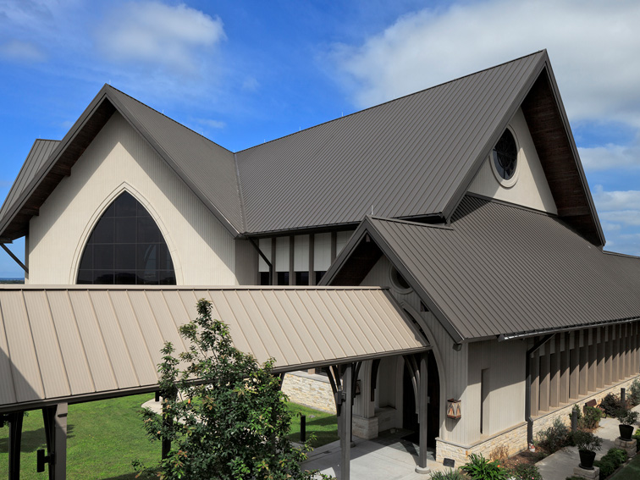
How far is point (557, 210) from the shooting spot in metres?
22.6

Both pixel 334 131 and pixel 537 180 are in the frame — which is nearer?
pixel 537 180

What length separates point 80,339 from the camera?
785 centimetres

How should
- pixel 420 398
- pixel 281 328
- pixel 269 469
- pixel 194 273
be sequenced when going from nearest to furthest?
pixel 269 469
pixel 281 328
pixel 420 398
pixel 194 273

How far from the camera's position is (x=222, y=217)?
18928 mm

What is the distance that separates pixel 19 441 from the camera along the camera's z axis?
25.7ft

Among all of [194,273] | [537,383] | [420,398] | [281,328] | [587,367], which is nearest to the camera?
[281,328]

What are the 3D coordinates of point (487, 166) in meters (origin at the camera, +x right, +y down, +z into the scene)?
(6.01, -2.65, 17.88)

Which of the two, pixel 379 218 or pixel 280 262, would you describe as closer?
pixel 379 218

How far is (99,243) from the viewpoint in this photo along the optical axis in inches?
892

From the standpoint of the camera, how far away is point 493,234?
16235 mm

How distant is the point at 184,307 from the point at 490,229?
1079cm

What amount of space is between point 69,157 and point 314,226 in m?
12.4

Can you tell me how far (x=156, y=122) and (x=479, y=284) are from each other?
682 inches

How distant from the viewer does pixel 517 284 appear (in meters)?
14.1

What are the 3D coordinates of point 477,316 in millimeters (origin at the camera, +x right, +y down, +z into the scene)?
(3649, 1769, 11567)

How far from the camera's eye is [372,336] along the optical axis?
11.4 meters

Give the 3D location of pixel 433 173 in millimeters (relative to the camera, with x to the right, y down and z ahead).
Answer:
(3729, -2205, 16457)

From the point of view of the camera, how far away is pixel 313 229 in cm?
1834

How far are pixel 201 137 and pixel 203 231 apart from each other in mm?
9057

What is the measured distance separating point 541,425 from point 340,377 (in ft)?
23.8

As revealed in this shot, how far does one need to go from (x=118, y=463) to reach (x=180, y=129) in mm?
17807

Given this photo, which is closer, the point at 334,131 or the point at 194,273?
the point at 194,273
